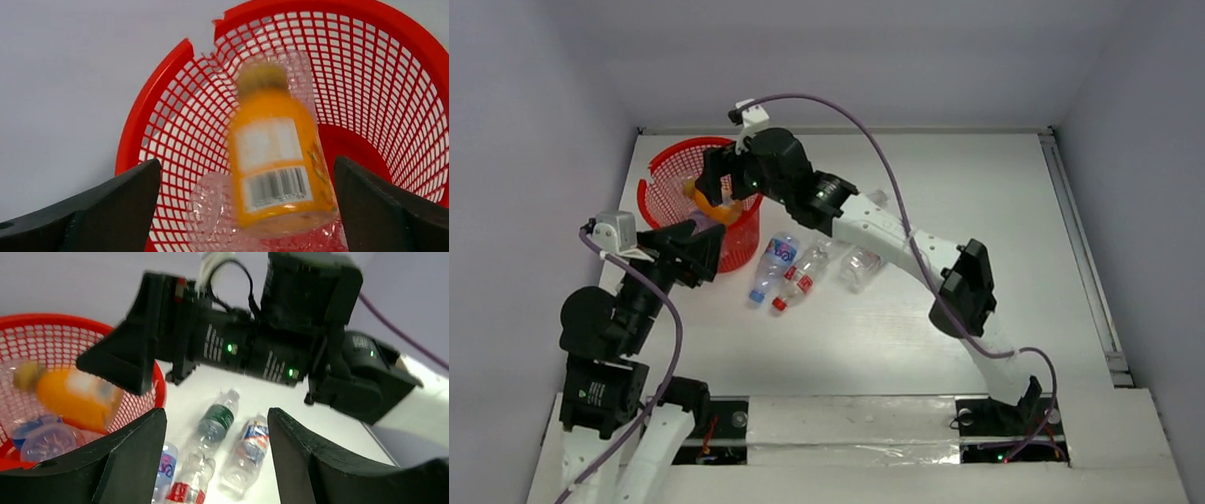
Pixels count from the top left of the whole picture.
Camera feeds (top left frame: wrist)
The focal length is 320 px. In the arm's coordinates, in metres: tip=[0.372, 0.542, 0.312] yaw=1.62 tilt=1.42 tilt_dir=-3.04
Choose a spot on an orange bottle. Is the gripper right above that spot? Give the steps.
Orange bottle: at (276, 161)
Spot straight below the gripper: (277, 196)
Gap right in the picture ~ 0.001 m
Gap up in the picture ~ 0.023 m
Picture right, in the arm's axes = (cos(yaw), sin(yaw)) = (cos(1.62), sin(1.62)) = (-0.049, 0.999)
Picture up, in the arm's axes = (-sin(yaw), cos(yaw)) = (-0.999, -0.049)
Move = gap right * picture right + gap up * picture up = 0.001 * (-0.049, 0.999) + 0.023 * (-0.999, -0.049) = (-0.023, 0.000) m
Goal = tip + move = (0.372, 0.542) + (-0.023, 0.000) = (0.349, 0.542) m
Length of the move = sqrt((-0.023)**2 + 0.000**2) = 0.023 m
Lined up (within 0.02 m)? 0.023 >= 0.02, so no
